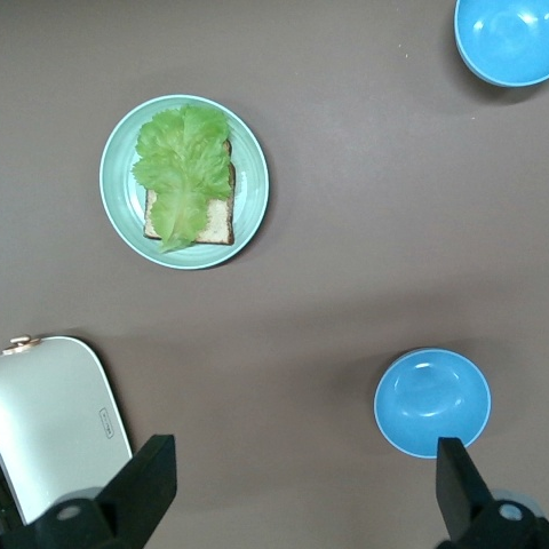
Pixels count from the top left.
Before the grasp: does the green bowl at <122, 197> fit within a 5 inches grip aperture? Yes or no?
no
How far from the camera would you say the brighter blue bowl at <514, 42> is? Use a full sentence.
Relative to the camera, the brighter blue bowl at <514, 42> sits at a depth of 19.5 inches.
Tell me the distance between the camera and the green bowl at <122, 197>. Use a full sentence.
Judging by eye, the green bowl at <122, 197> is 20.6 inches from the camera.
